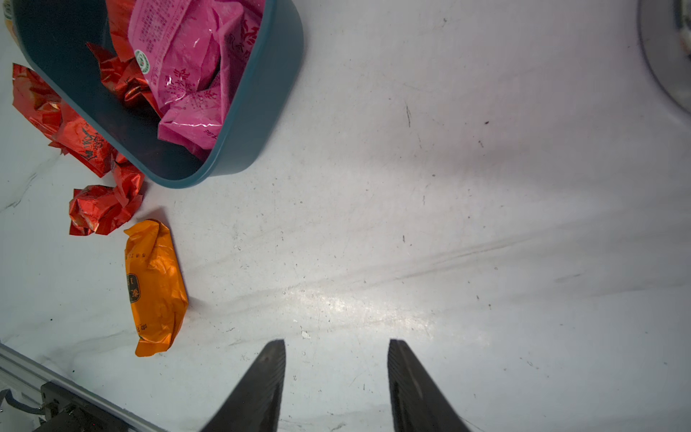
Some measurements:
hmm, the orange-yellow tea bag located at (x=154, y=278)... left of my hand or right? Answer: left
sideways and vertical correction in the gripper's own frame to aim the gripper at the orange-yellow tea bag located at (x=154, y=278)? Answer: left: 199 mm / down: 83 mm
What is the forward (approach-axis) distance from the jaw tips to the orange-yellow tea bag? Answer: about 140 mm
